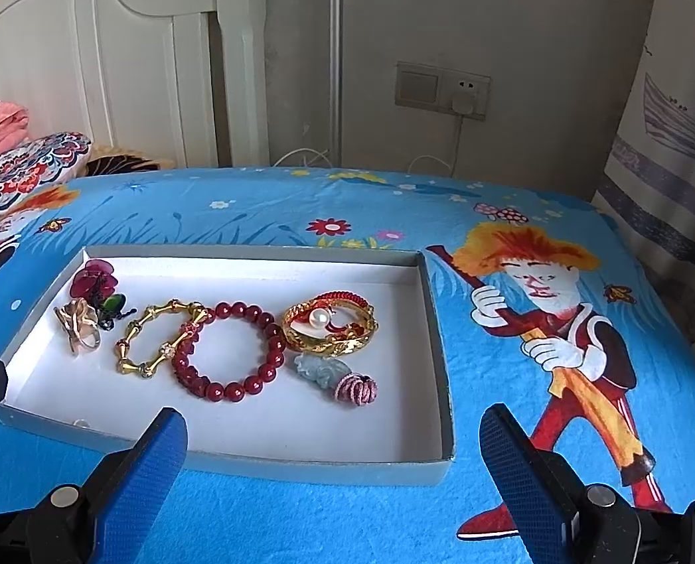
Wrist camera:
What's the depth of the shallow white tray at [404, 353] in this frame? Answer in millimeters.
approx. 264 mm

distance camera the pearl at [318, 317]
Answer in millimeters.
approx. 277 mm

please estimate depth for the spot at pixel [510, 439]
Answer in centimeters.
approx. 8.9 cm

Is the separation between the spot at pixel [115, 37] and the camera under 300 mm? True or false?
false

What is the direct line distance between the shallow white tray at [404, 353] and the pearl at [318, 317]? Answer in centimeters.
approx. 6.3 cm

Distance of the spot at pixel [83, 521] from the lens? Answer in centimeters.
approx. 5.9 cm

